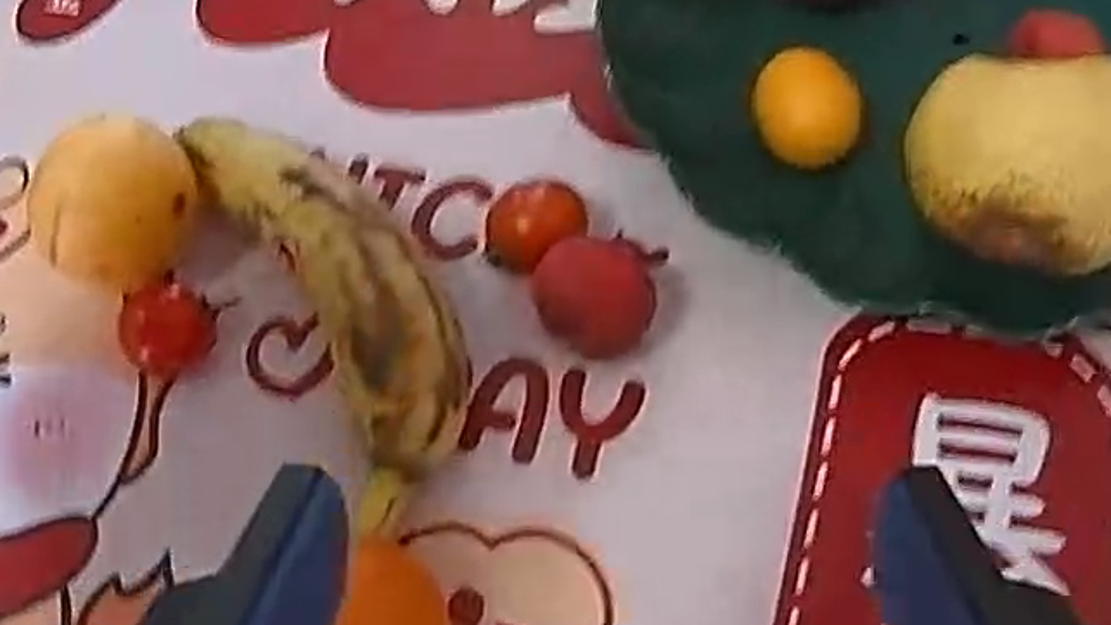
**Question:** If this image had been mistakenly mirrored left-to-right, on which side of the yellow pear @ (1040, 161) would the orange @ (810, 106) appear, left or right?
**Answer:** right

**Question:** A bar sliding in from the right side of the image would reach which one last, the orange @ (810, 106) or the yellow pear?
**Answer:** the orange

